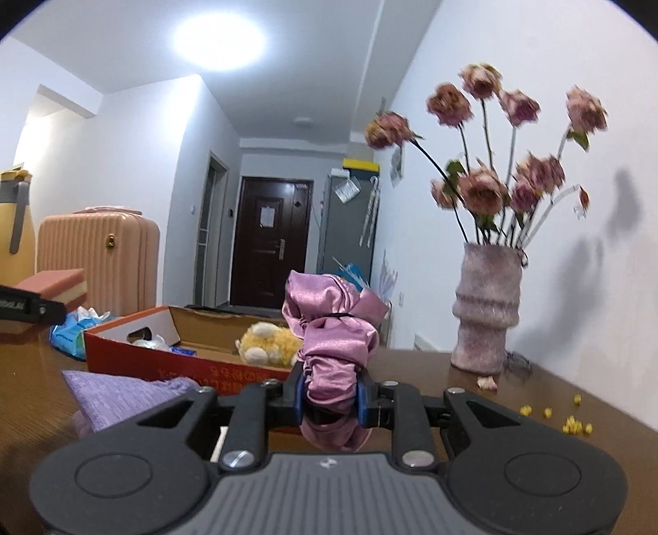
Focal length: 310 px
- What distance is pixel <427, 166> from the camera at?
(1) 1.54 m (2) 0.92 m (3) 0.55 m
- (1) 1.54 m
- For this image, determine the depth of pixel <435, 59>.
(1) 1.31 m (2) 0.60 m
- (1) 1.31 m
- Is the distance from the camera to pixel <219, 222> smaller than the distance from the camera to pixel <204, 168>?
(1) Yes (2) No
- (2) No
- Does the camera see pixel <566, 407> from a shorter distance than pixel <206, 350>?
(1) Yes (2) No
- (1) Yes
- Find the distance between pixel <427, 166> and pixel <435, 59>.
(1) 0.37 m (2) 1.37 m (3) 0.71 m
- (3) 0.71 m
- Could you check if pixel <482, 304> is closer to the camera than 0.2 m?
(1) Yes (2) No
- (2) No
- From pixel <566, 407>, how far is pixel <206, 350>?
(1) 0.61 m (2) 0.29 m
- (1) 0.61 m
